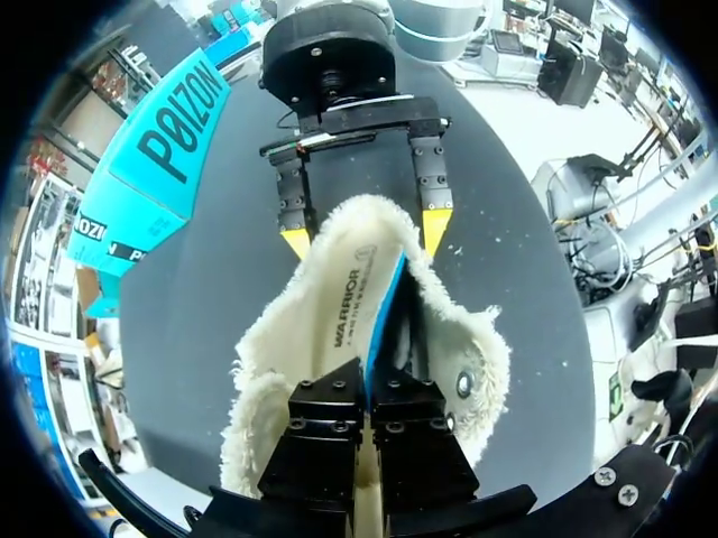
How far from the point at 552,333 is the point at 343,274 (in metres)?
0.177

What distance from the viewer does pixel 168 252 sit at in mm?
237

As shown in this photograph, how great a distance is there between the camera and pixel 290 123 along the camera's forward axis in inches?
9.90

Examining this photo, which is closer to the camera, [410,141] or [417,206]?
[410,141]

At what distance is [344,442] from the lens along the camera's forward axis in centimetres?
6.0

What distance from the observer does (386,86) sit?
0.375 ft

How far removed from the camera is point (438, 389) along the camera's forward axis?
0.256 feet

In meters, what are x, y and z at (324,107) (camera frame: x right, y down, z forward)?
(-0.027, -0.112, 0.128)

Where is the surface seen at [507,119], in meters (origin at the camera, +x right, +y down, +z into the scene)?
(0.882, -0.965, 1.033)

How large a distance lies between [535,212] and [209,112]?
51.3 centimetres

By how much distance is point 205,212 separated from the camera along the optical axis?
0.238 m

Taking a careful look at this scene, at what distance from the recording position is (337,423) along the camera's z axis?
0.222 feet

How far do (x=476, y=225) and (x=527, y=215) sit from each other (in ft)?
0.188

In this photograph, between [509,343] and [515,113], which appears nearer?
[509,343]

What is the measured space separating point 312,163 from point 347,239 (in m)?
0.128

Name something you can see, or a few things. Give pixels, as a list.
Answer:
- printed insole [342,315]
- shoe [471,359]
- shoebox [158,157]

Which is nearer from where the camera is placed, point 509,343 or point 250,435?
point 250,435

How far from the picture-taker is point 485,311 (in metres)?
0.164
